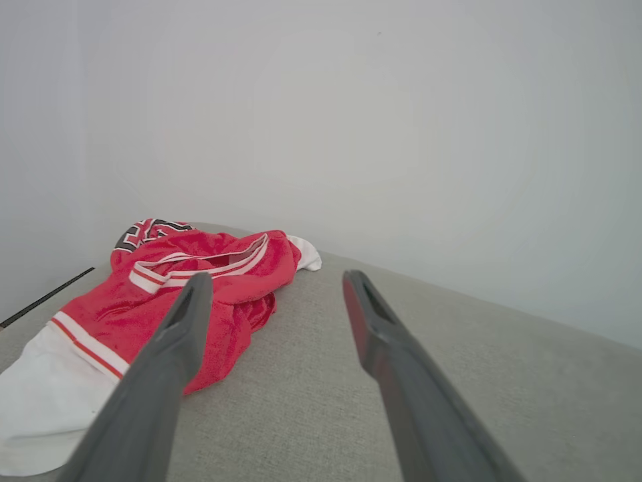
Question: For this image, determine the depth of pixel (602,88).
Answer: Roughly 55.2 centimetres.

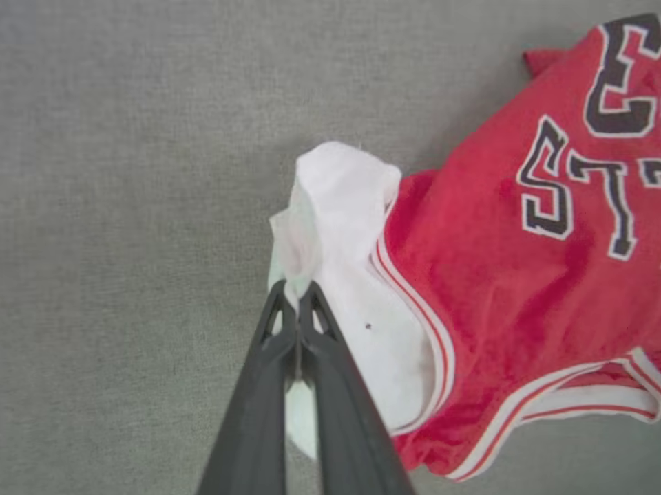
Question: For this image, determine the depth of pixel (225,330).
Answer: Roughly 17.3 centimetres.

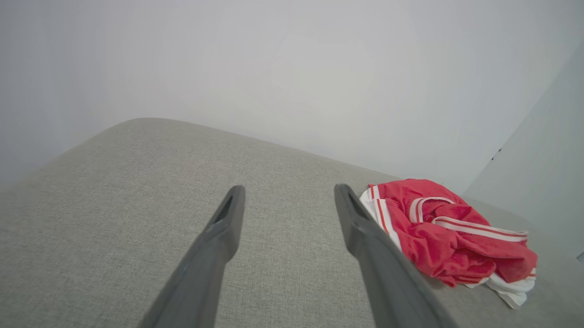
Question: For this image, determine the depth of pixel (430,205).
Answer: Roughly 32.8 centimetres.

